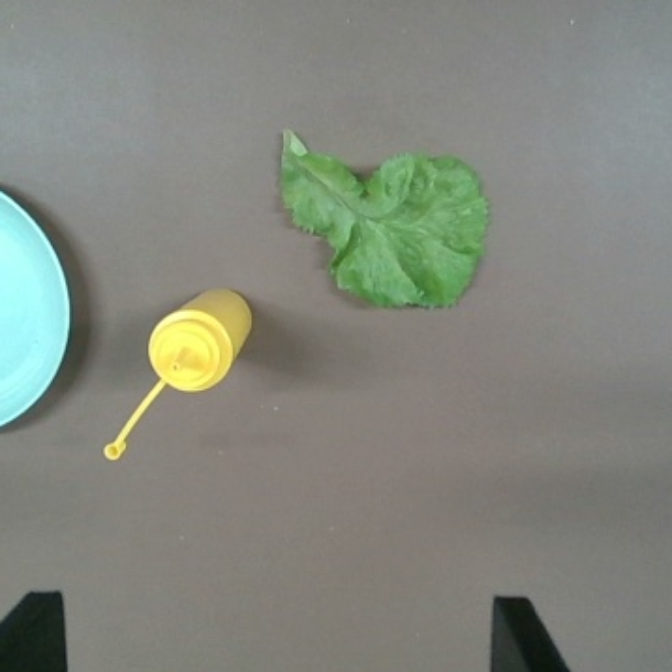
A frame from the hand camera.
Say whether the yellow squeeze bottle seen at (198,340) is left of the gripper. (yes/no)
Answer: Yes
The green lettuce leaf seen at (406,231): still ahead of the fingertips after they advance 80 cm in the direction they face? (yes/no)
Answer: No
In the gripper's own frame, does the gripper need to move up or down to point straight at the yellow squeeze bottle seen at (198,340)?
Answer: up
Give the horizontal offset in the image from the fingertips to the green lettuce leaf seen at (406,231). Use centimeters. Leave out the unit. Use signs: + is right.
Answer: 6.8
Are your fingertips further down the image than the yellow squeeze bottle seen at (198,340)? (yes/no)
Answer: Yes
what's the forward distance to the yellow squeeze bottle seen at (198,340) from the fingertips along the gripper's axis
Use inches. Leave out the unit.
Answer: 9.6
